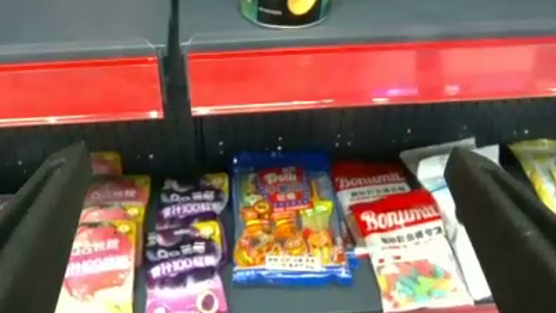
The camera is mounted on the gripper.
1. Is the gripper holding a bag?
No, it's empty.
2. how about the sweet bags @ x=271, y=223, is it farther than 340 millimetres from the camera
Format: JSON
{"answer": true}
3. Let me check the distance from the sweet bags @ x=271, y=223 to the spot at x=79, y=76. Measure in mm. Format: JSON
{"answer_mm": 417}
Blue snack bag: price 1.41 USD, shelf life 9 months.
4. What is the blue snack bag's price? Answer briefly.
1.41 USD
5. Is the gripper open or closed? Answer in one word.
Open
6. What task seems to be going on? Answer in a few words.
Picking a snack bag from a shelf
